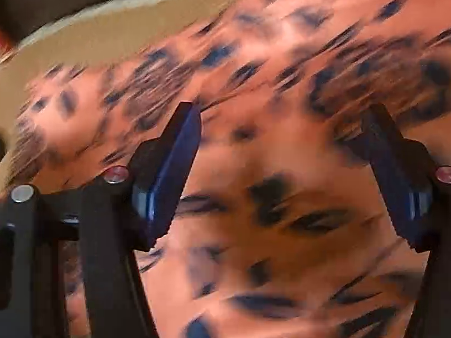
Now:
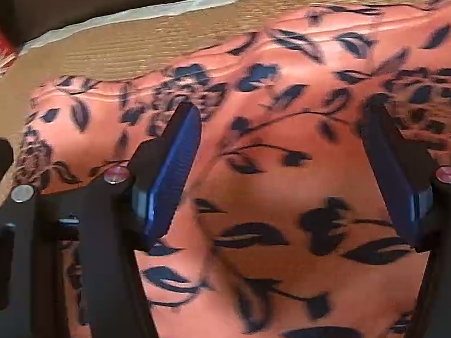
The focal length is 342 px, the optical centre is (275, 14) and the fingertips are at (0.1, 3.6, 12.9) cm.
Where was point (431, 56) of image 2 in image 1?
[382, 28]
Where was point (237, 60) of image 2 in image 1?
[204, 39]
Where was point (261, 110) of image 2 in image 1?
[220, 86]
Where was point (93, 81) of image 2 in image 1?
[78, 69]
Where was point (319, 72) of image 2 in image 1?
[275, 48]
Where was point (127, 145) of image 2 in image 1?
[108, 127]
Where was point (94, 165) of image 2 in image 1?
[80, 148]
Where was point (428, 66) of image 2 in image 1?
[379, 38]
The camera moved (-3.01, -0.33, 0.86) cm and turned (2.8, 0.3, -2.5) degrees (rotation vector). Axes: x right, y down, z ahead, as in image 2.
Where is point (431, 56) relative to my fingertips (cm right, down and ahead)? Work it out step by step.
Same point in image 1: (382, 28)
Lens distortion: too large to triangulate
Depth ≈ 18.8 cm
Right of the camera ≈ 9.3 cm
Down from the camera ≈ 2.5 cm
Offset = (right, down, depth) − fingertips = (9.3, 2.5, 18.8) − (0.1, 3.6, 12.9) = (9.2, -1.1, 5.9) cm
Between the fingers? no
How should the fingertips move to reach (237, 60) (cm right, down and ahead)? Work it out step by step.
Same point in image 1: (204, 39)
Lens distortion: small
With the camera's turn undone = (204, 39) rotated by (-2.8, -0.3, 2.5) degrees = (200, 53)
Disparity in x = 200 − 237 = -37 px
Pixels from centre = 200 − 275 = -75 px
Depth = (focal length × move right − pixels from centre × move ahead) ÷ disparity = (342 × (-3.01) − (-75) × 0.86) ÷ (-37) = (-1029.42 − (-64.5)) ÷ (-37) = -964.92 ÷ (-37) = 26.1 cm
Right of the camera = (x − centre x) × depth ÷ focal length = (237 − 275) × 26.1 ÷ 342 = -2.9 cm
Down from the camera = (y − centre y) × depth ÷ focal length = (60 − 14) × 26.1 ÷ 342 = 3.5 cm
Offset = (right, down, depth) − fingertips = (-2.9, 3.5, 26.1) − (0.1, 3.6, 12.9) = (-3.0, -0.1, 13.2) cm
Between the fingers? no
